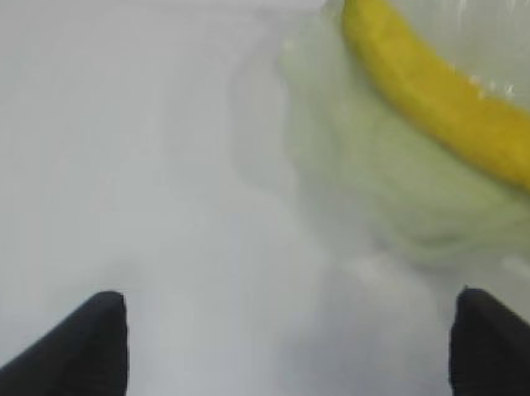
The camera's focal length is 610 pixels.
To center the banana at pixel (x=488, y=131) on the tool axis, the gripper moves 0.117 metres right and 0.030 metres down.
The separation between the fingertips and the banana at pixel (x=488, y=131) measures 0.265 metres.
